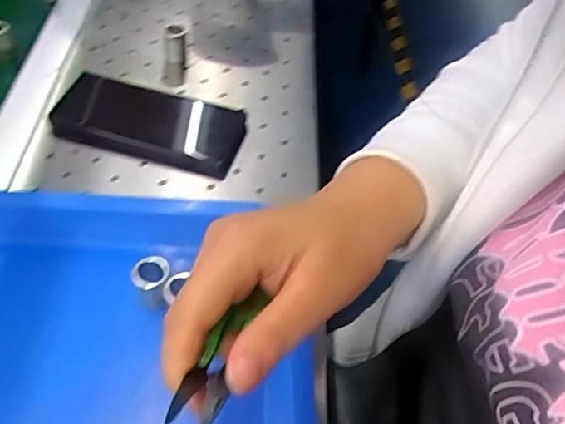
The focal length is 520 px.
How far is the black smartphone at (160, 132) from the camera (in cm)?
45.8
